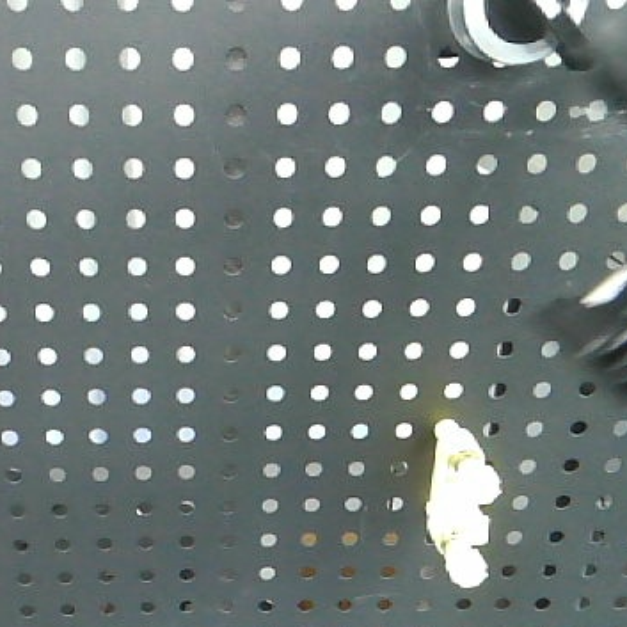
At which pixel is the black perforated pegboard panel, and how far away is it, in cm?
(27, 446), 31.6 cm
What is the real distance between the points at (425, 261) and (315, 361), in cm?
4.9
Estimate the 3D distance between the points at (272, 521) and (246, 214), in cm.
11.9
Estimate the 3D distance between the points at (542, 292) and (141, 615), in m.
0.193
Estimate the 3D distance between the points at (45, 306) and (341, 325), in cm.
10.0
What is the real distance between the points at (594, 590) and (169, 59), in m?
0.259
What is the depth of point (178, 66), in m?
0.261
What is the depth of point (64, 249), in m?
0.283
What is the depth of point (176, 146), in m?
0.271
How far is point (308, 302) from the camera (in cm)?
29.3
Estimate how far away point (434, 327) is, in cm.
29.9
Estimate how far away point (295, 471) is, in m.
0.323
